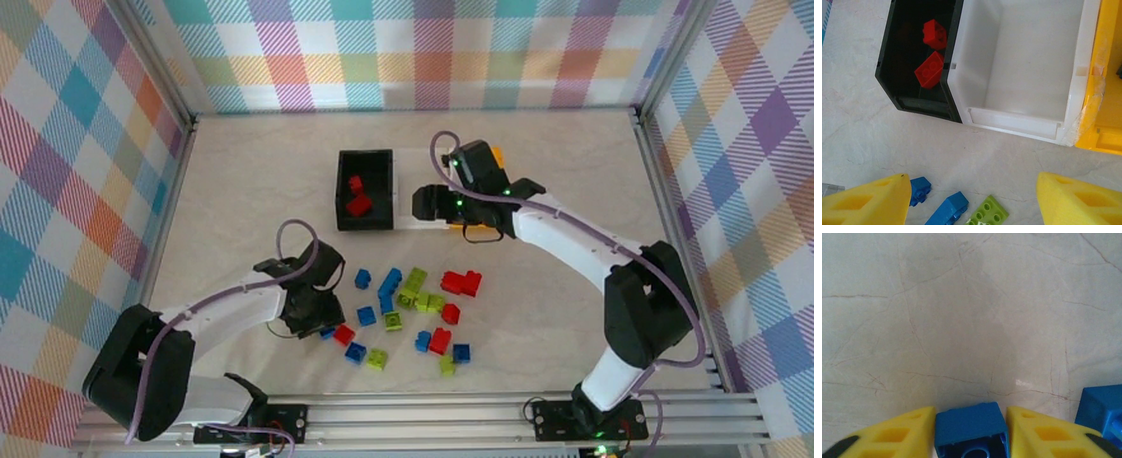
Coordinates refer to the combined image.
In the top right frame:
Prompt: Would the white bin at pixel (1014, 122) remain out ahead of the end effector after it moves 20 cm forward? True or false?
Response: False

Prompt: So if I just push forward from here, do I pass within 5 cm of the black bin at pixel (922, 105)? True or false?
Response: False

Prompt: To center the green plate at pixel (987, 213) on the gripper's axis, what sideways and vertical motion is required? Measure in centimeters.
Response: 1.9 cm to the right, 13.4 cm down

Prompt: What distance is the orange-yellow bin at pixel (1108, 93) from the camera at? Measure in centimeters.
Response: 18.3 cm

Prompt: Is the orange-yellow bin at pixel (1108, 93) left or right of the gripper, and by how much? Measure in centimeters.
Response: 13.7 cm to the right

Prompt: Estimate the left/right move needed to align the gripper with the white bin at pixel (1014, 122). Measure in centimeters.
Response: 4.3 cm to the right

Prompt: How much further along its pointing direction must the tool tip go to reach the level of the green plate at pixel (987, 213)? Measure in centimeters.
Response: 7.7 cm

